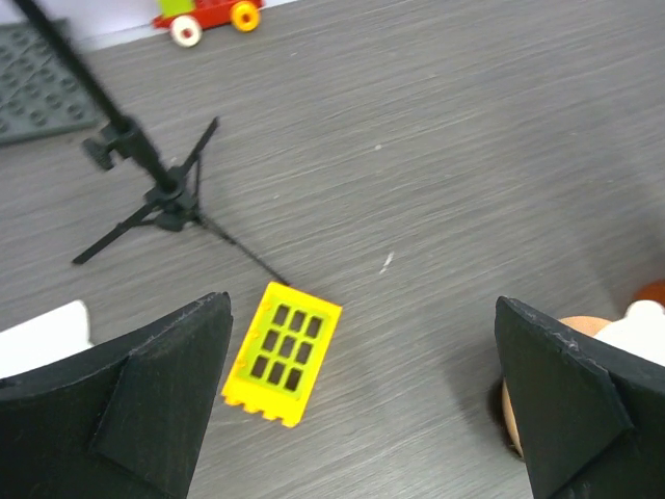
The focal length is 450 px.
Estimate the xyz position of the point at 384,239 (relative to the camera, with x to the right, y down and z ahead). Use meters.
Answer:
(0.051, -0.009, 0.427)

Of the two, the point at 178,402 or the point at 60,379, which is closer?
the point at 60,379

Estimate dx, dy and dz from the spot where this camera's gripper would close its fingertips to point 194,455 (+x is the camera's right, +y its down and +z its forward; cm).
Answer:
(-4.7, 3.7, -2.5)

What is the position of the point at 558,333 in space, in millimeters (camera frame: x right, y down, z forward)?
(55, 20, 104)

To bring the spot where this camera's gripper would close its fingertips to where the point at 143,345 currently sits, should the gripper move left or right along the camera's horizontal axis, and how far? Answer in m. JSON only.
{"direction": "left", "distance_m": 0.052}

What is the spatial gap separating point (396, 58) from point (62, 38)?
355mm

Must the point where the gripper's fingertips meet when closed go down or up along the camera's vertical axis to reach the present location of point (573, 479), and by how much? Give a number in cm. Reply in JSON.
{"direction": "down", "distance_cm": 3.0}

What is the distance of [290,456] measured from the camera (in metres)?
0.366

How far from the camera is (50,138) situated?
0.461 m

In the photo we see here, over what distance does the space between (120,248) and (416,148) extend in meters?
0.300

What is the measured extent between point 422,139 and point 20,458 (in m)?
0.445

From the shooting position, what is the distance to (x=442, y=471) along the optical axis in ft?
1.183

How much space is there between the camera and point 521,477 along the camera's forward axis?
0.358m

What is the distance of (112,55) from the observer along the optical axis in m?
0.493

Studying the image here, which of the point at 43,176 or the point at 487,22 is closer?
the point at 43,176

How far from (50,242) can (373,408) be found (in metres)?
0.326

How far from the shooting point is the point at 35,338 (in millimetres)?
395

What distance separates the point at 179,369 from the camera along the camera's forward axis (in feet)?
0.370

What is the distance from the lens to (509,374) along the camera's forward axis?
132mm

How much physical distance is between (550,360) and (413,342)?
0.300 metres

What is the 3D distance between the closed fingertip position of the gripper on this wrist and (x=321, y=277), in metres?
0.267

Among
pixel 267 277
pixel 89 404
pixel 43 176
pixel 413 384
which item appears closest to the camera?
pixel 89 404

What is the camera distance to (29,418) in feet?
0.214

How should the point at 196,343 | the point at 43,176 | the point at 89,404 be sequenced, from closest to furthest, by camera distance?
the point at 89,404
the point at 196,343
the point at 43,176

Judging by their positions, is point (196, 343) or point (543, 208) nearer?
point (196, 343)

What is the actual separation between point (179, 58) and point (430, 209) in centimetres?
31.2

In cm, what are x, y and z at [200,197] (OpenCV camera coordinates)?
(-12.5, -5.0, 44.1)
